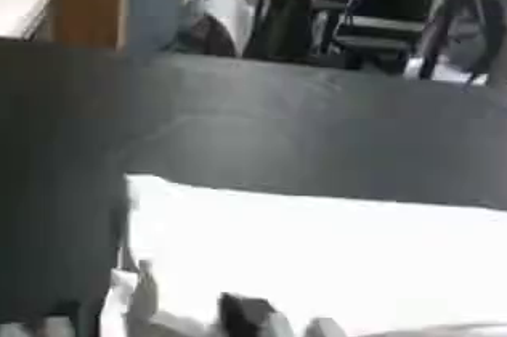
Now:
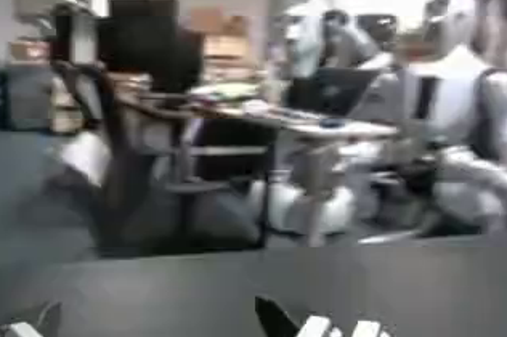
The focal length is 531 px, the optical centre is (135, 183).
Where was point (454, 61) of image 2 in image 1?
out of view
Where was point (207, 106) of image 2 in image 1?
out of view
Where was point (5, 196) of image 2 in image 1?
[137, 42]
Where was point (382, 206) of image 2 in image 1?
out of view
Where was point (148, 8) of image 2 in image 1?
out of view
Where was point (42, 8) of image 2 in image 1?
out of view
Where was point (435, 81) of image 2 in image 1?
out of view
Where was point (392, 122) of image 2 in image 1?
out of view
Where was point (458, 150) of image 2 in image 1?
out of view
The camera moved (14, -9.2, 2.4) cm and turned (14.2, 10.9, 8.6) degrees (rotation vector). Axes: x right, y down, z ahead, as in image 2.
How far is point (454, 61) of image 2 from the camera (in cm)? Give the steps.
Same point in image 1: out of view, so can't triangulate
Depth ≈ 191.2 cm
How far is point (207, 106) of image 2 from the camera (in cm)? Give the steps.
Same point in image 1: out of view, so can't triangulate
Depth ≈ 228.3 cm
